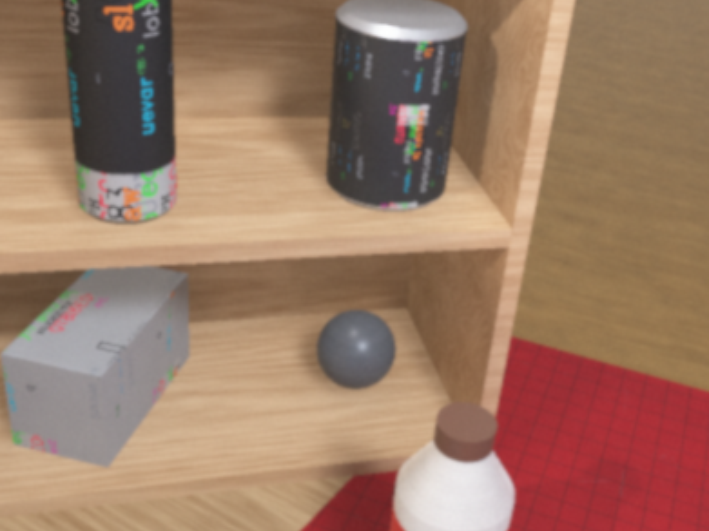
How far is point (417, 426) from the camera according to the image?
25.87 inches

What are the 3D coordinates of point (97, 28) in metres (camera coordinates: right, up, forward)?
(-0.123, 0.114, 0.465)

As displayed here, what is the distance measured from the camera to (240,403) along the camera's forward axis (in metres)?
0.667

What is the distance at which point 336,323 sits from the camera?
2.186 ft

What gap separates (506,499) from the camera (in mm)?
473

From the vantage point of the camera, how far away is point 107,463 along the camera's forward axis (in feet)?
1.977

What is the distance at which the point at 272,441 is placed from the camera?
0.636 meters

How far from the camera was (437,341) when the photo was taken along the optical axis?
27.75 inches

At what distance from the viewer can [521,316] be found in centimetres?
195.7

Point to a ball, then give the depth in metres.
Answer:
(356, 348), 0.653 metres

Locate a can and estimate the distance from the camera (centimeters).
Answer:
[120, 84], 48.0 centimeters

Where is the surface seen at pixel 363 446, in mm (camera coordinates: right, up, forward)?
(7, -121, 636)
